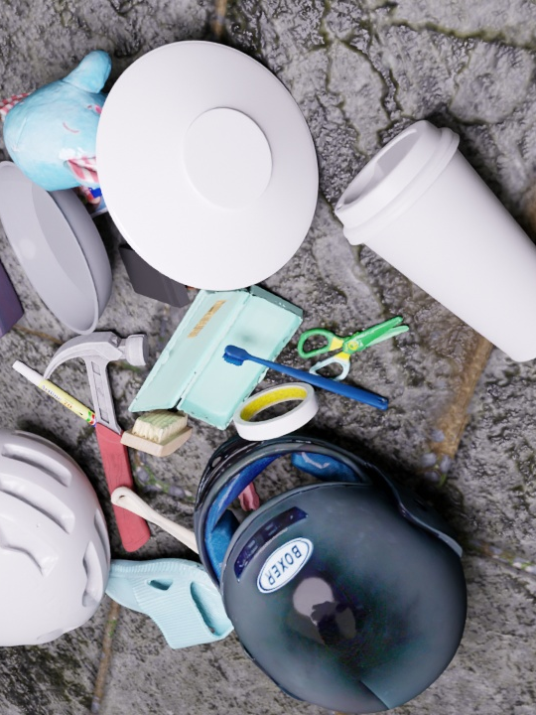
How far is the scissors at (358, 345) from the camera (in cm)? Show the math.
Opposite edges: (296, 345), (409, 329)
True span parallel to the image plane ≈ 12.1 cm
Apparent span = sqrt((409 - 296)^2 + (345 - 329)^2) = 114 px
Focal length ≈ 910 px
Distance from the camera = focal length * true span / apparent span = 910 * 12.1 / 114 = 96.6 cm
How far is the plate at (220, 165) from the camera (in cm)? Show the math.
Opposite edges: (206, 41), (206, 289)
True span parallel to the image plane ≈ 22.5 cm
Apparent span = 289 - 41 = 248 px
Distance from the camera = focal length * true span / apparent span = 910 * 22.5 / 248 = 82.6 cm
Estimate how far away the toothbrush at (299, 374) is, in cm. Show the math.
Opposite edges: (224, 352), (388, 406)
True span parallel to the image plane ≈ 18.6 cm
Apparent span = sqrt((388 - 224)^2 + (406 - 352)^2) = 173 px
Distance from the camera = focal length * true span / apparent span = 910 * 18.6 / 173 = 97.8 cm
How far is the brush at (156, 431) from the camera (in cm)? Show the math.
Opposite edges: (122, 434), (192, 434)
True span parallel to the image plane ≈ 8.1 cm
Apparent span = 192 - 122 = 70 px
Distance from the camera = focal length * true span / apparent span = 910 * 8.1 / 70 = 105.3 cm
